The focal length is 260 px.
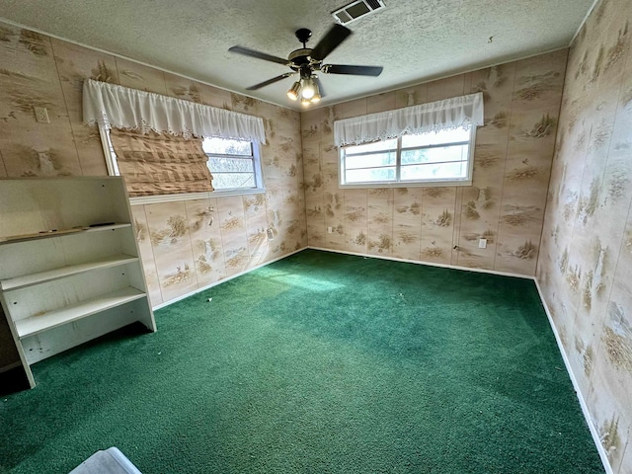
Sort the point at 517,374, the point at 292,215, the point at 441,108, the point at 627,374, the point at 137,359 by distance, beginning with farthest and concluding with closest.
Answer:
the point at 292,215 → the point at 441,108 → the point at 137,359 → the point at 517,374 → the point at 627,374

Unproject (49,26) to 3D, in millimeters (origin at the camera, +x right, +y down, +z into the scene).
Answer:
(-1883, -1491, 1834)

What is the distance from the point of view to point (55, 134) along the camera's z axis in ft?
6.63

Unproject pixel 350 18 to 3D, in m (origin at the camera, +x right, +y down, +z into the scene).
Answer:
(0.24, -1.55, 1.84)

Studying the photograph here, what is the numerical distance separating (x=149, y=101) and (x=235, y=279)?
2.16 metres

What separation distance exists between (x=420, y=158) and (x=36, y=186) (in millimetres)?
3857

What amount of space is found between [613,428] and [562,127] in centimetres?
250

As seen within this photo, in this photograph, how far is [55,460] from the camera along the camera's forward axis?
4.10 ft

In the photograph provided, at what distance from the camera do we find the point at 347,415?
55.7 inches

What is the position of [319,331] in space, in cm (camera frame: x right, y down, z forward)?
(3, 80, 221)

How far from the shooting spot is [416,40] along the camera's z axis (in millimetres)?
2219

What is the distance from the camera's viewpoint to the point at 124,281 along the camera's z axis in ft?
8.02

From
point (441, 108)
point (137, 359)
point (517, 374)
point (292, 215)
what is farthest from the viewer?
point (292, 215)

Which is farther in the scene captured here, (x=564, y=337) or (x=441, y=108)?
(x=441, y=108)

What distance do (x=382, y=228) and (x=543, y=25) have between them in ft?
8.37

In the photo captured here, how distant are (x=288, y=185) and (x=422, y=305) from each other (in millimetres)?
2727

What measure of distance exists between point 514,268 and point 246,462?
3333 millimetres

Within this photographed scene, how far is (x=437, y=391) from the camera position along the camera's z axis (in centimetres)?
154

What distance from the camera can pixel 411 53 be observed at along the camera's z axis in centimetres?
245

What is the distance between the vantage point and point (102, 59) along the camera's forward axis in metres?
2.20

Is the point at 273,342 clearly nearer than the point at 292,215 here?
Yes

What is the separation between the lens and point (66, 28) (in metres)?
1.86

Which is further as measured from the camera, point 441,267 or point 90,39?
point 441,267
